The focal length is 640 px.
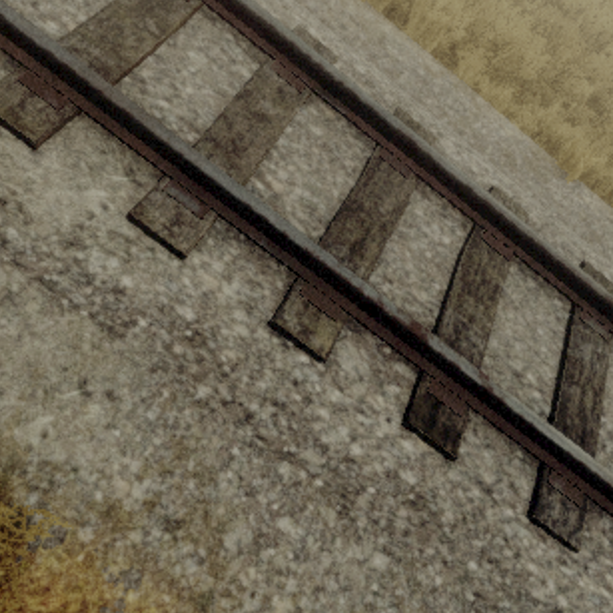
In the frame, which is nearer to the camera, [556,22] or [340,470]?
[340,470]

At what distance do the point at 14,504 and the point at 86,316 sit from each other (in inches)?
40.6

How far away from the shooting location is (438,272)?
4673mm

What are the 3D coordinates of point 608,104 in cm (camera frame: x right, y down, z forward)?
(363, -243, 867)

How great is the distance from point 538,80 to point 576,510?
5.63m

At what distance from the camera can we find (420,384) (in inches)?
157

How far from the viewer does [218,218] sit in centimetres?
386

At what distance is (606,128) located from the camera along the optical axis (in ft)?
25.3

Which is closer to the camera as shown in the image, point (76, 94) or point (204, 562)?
point (204, 562)

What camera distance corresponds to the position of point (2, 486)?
2.72 metres

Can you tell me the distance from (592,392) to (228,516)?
2.97m

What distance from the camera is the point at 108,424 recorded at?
3.05 meters

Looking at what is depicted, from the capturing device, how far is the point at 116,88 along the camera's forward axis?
3.61m

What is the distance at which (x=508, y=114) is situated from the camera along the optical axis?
7452 mm

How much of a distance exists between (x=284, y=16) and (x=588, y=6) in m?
5.32

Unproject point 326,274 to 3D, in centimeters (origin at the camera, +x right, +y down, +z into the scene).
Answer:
(10, -18, 390)

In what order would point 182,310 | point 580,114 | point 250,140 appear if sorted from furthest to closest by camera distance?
point 580,114 > point 250,140 > point 182,310

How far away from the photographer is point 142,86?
13.3 ft

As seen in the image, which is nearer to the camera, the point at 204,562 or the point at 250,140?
the point at 204,562

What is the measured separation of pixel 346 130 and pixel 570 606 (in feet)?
11.4

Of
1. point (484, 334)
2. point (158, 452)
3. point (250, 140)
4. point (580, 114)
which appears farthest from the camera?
point (580, 114)

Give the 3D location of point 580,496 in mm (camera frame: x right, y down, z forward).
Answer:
(1720, 1232, 4231)

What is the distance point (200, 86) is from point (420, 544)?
3191 mm
